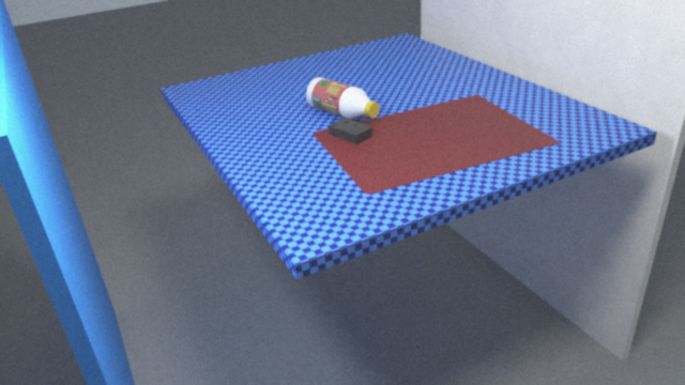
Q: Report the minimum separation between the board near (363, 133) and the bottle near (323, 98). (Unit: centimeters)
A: 1.3
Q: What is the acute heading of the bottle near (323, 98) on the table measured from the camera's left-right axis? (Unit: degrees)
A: 44
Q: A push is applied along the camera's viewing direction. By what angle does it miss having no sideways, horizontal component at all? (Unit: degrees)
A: 59
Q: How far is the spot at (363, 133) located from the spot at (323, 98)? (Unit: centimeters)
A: 14.5
